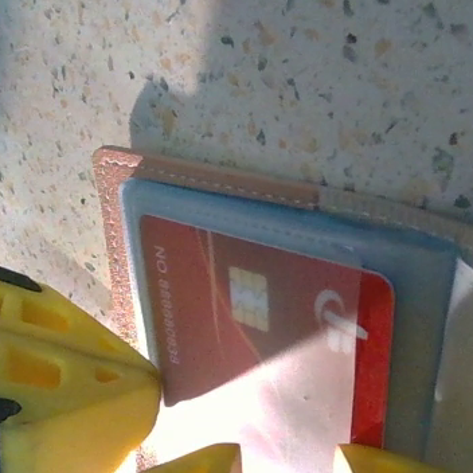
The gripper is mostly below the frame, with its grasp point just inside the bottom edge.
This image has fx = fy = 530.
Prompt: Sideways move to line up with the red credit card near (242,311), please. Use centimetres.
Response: Left by 0.9 cm

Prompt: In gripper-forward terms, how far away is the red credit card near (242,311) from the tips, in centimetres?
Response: About 1.3 cm

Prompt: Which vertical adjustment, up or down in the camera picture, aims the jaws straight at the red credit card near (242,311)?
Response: Up

